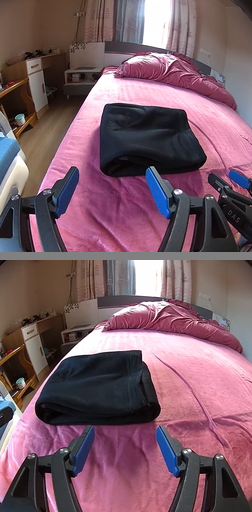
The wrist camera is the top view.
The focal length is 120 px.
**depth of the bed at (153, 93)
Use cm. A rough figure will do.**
67 centimeters

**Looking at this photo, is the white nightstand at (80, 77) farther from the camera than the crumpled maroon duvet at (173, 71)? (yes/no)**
yes

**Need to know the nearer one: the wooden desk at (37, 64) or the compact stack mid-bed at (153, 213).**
the compact stack mid-bed

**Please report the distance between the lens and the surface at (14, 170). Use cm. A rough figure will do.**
34 centimeters

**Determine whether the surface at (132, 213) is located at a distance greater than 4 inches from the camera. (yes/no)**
yes

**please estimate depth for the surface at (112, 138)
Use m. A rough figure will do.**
0.26 meters

